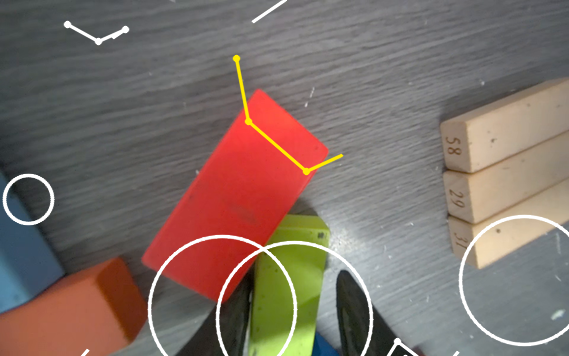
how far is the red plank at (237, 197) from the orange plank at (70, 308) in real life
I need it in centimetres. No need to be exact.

7 centimeters.

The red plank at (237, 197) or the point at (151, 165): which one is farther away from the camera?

The point at (151, 165).

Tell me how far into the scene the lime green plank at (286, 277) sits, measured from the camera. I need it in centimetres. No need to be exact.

8 centimeters.

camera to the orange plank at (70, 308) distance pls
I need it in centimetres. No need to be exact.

7 centimeters.

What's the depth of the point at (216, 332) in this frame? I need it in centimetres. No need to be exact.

6 centimeters.

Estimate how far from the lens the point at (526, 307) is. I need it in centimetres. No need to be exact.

14 centimeters.

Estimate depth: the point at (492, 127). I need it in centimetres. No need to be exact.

9 centimeters.

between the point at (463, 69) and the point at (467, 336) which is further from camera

The point at (467, 336).

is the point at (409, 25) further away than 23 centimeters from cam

No.

